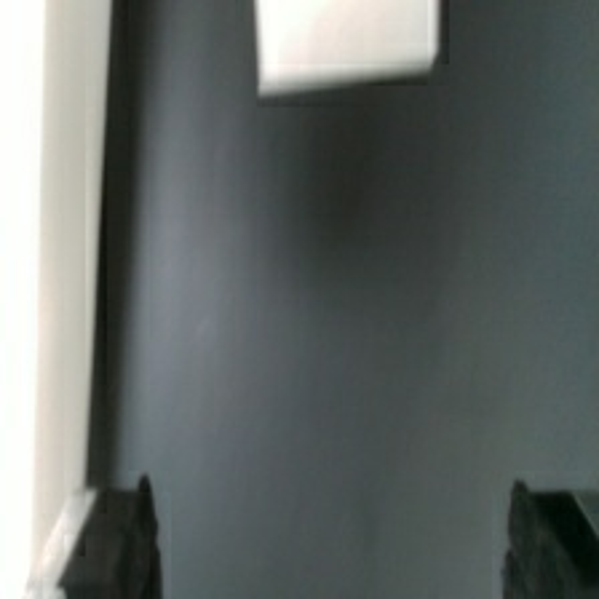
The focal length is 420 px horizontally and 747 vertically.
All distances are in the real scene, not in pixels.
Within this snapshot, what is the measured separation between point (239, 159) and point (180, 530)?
76 millimetres

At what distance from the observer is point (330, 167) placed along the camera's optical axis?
0.126 meters

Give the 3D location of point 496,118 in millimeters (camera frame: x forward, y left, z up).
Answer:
(121, -55, 28)

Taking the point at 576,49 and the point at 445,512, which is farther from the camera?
the point at 445,512

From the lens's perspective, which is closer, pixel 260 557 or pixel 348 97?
pixel 348 97

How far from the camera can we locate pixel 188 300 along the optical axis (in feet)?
0.442

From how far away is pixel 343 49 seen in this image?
12.0cm

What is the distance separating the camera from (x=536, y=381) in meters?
0.133

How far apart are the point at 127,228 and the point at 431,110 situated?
0.309 feet

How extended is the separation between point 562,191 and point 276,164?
0.084 meters

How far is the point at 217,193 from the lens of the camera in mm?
129

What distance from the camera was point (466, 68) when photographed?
0.119m

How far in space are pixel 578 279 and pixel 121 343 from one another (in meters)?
0.143

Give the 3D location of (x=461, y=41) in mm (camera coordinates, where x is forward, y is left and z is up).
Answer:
(118, -44, 40)

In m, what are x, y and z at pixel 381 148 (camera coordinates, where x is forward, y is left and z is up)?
(0.124, -0.023, 0.024)

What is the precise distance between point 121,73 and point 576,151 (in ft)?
0.434

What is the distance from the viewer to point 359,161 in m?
0.125

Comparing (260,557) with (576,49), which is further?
(260,557)

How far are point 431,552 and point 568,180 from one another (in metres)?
0.078

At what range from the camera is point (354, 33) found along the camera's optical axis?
0.392 feet

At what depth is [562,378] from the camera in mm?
132
